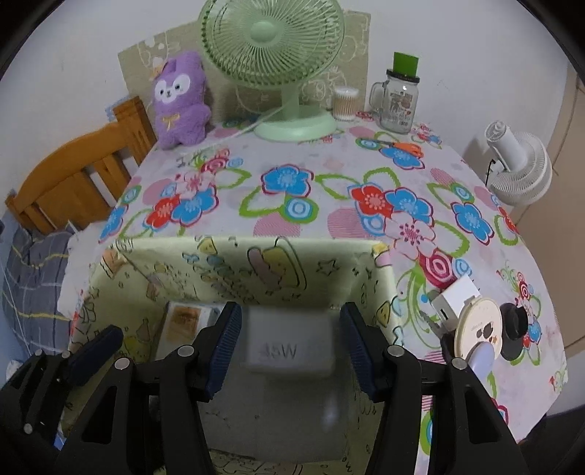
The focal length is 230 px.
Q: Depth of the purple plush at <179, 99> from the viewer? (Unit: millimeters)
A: 335 mm.
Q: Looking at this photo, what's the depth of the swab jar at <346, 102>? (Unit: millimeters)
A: 403 mm.
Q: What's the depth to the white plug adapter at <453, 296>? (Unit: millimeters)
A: 168 mm.
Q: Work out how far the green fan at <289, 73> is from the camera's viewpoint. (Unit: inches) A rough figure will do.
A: 10 in.
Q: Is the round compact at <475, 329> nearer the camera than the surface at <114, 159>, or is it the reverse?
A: The round compact at <475, 329>.
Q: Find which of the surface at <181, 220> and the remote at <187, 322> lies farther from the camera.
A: The surface at <181, 220>.
